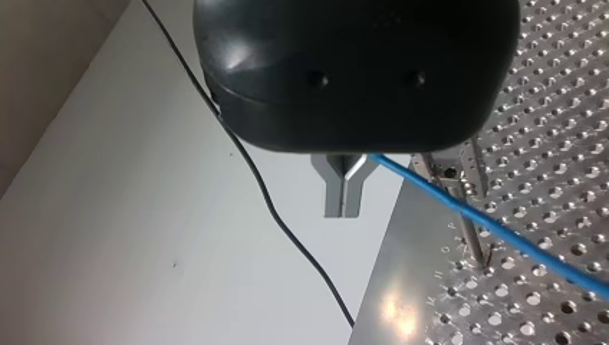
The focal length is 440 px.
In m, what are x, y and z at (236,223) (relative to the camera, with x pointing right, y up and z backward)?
(-0.226, -0.116, -1.347)

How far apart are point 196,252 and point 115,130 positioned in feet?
2.774

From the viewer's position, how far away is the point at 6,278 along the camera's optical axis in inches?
68.04

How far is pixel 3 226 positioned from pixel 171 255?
1.039 metres

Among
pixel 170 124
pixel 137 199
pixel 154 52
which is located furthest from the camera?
pixel 154 52

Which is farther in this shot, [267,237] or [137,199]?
[137,199]

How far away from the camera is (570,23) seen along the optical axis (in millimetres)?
377

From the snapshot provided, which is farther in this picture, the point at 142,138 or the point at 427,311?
the point at 142,138

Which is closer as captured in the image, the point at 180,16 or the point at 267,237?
the point at 267,237

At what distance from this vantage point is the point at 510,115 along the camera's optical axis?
0.360m

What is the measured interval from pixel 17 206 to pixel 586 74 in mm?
2201

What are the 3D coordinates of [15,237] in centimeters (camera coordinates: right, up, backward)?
(-123.3, -21.7, -183.2)

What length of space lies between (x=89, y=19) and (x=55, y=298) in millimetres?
1463

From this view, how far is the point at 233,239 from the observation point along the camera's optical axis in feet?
4.334

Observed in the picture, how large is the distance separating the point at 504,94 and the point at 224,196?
3.751ft

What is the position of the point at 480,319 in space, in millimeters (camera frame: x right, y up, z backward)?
(115, -90, -295)

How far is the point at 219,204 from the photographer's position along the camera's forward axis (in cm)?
141.4

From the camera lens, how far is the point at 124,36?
228.2 cm

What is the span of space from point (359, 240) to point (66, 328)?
1047mm

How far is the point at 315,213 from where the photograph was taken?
1.241m

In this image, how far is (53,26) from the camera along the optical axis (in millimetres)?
2114

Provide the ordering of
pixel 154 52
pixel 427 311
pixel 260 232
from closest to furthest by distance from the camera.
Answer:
pixel 427 311 < pixel 260 232 < pixel 154 52

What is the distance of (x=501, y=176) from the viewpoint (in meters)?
0.338
